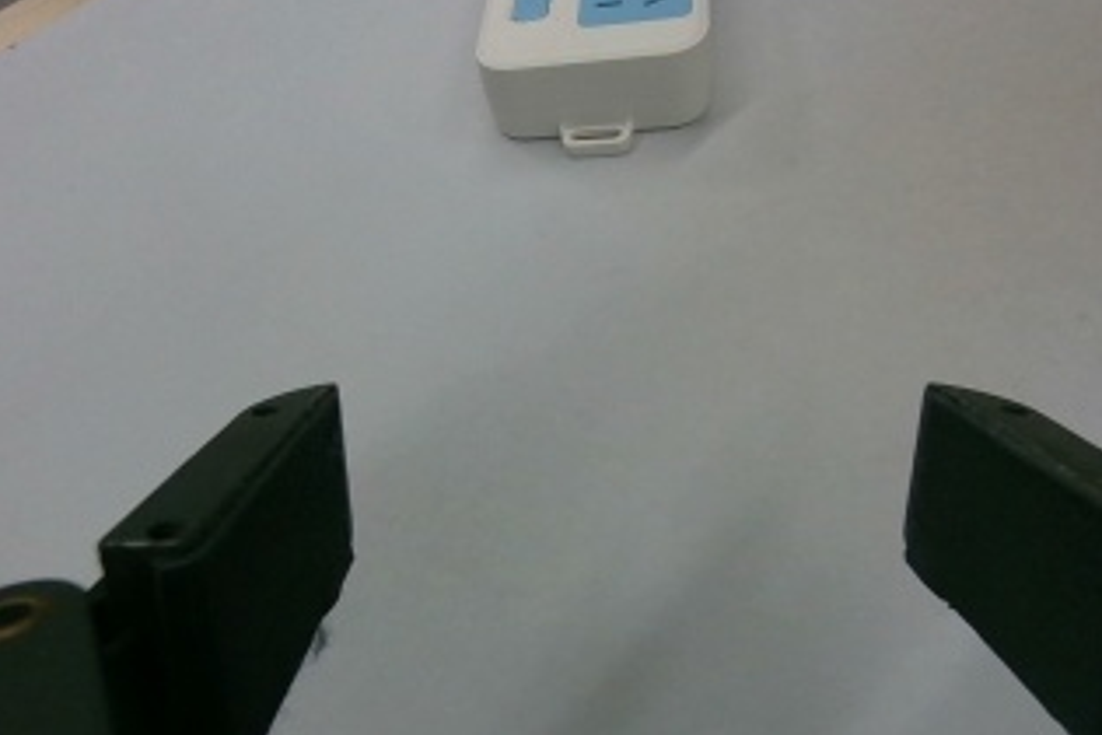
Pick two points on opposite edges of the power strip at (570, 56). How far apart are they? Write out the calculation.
Actual span ≈ 7.1 cm
Edge pixels: (477, 56), (711, 56)
Apparent span = 711 − 477 = 234 px
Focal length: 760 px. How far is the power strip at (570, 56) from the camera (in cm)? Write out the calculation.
Depth = focal length × actual span / apparent span = 760 × 7.1 / 234 = 23.1 cm
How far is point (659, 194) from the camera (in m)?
0.225
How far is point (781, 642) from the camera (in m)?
0.150
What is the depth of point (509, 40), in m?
0.234
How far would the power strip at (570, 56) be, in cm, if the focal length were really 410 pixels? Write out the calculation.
Depth = focal length × actual span / apparent span = 410 × 7.1 / 234 = 12.4 cm
